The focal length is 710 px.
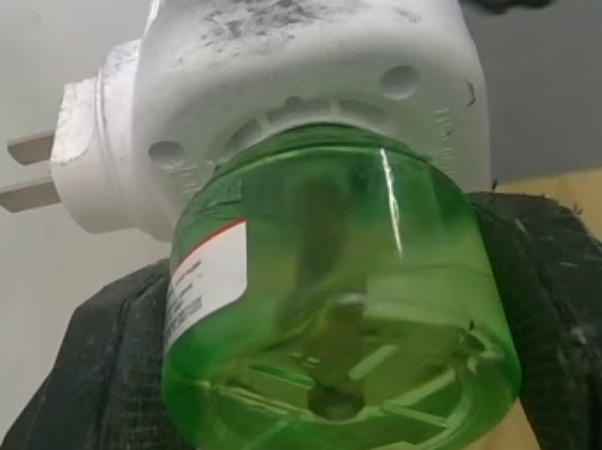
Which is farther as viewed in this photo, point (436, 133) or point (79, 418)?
point (436, 133)

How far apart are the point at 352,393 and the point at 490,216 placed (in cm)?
2.7

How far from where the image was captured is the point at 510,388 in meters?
0.079

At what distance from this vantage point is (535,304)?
0.075m

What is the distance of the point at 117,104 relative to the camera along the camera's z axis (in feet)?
0.373

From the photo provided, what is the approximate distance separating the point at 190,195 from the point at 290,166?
2.8 cm

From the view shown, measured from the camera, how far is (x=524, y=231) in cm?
8.3

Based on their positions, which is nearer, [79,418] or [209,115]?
[79,418]

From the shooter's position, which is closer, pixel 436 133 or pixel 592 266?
pixel 592 266

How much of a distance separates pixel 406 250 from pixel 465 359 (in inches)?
0.52

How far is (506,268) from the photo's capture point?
84 millimetres

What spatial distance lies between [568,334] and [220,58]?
0.054m

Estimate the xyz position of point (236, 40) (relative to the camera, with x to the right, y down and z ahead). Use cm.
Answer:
(-0.9, -2.5, 9.4)

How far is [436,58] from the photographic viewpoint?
96 millimetres

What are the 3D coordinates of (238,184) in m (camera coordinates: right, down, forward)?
(-0.008, -0.005, 0.085)

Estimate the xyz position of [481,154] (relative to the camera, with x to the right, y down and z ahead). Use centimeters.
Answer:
(2.7, -1.1, 10.8)

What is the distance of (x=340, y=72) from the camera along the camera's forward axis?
0.308 ft

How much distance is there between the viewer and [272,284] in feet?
0.245

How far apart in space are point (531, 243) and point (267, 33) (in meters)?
0.043

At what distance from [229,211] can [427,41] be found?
0.036 metres

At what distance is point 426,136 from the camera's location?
10.3cm
